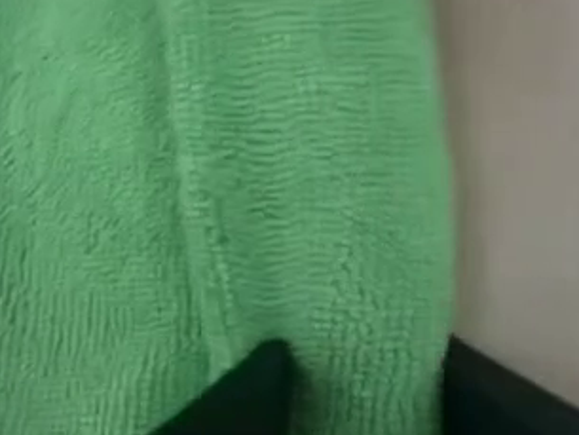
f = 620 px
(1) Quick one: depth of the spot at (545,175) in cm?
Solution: About 9.1 centimetres
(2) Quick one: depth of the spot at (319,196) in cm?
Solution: About 10.6 centimetres
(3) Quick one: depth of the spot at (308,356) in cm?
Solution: About 10.1 centimetres
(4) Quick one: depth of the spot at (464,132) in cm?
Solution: About 9.9 centimetres
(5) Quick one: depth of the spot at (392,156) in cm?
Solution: About 10.3 centimetres
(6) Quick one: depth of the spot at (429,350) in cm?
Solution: About 9.5 centimetres
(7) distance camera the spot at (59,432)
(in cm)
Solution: About 11.7 centimetres
